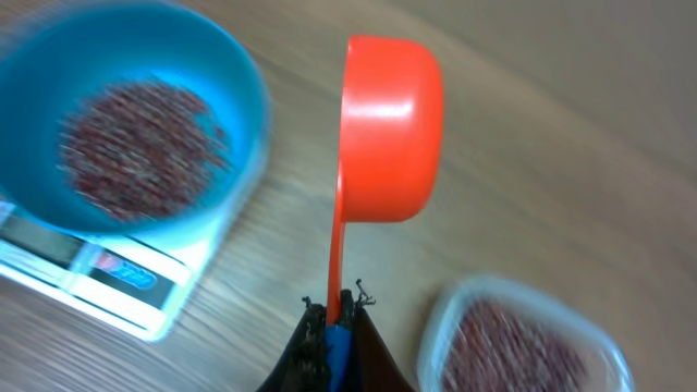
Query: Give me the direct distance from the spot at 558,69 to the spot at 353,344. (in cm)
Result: 49.2
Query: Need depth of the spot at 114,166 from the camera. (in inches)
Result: 10.1
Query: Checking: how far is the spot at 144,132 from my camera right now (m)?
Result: 0.267
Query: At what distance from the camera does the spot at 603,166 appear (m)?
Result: 0.411
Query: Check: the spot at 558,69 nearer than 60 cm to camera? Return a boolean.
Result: true
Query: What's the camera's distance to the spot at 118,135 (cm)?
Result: 26.4
